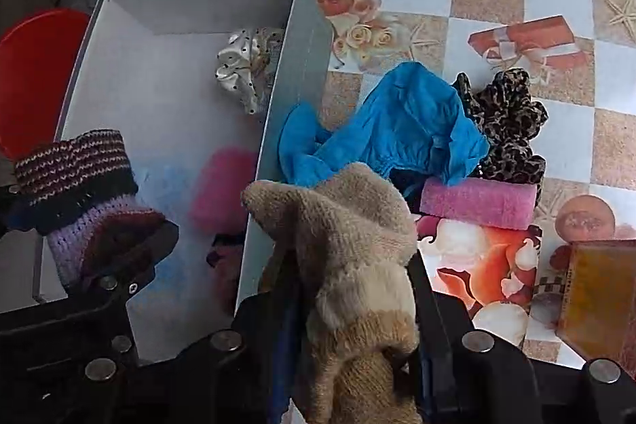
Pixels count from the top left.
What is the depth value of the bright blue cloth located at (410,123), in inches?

About 10.6 inches.

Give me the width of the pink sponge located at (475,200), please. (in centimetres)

About 2.7 centimetres.

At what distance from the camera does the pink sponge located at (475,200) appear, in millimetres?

About 246 millimetres.

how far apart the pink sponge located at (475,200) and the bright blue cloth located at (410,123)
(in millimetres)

About 64 millimetres.

